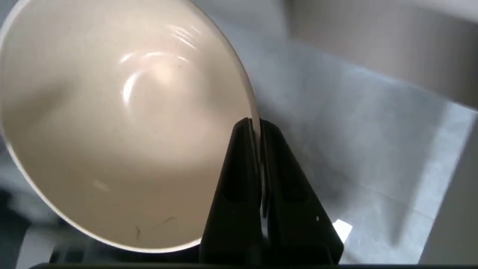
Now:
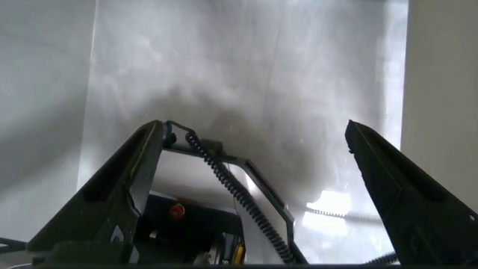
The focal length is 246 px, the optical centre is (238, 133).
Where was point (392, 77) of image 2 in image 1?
[432, 171]
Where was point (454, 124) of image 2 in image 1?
out of view
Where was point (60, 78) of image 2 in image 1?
hidden
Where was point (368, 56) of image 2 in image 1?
[413, 143]
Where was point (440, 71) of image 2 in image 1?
out of view
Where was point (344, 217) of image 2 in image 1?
out of view
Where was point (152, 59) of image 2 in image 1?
hidden
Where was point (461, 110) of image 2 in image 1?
out of view
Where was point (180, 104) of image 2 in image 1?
hidden
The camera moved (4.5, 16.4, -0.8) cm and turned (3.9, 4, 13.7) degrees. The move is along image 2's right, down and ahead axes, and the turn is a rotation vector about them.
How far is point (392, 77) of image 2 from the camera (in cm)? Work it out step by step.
In image 1: (432, 171)
Lens distortion: small
Without the rotation = (432, 171) rotated by (-3.9, -4, -13.7) degrees = (412, 143)
Disparity in y = 143 − 77 = 66 px
Pixels from centre = 143 − 133 = 10 px
Depth = (focal length × move down − pixels from centre × move ahead) / disparity = (246 × 16.4 − 10 × (-0.8)) / 66 = (4034.4 − (-8)) / 66 = 4042.4 / 66 = 61.2 cm
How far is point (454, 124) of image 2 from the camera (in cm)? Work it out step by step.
In image 1: out of view, so can't triangulate
Estimated depth ≈ 36.3 cm
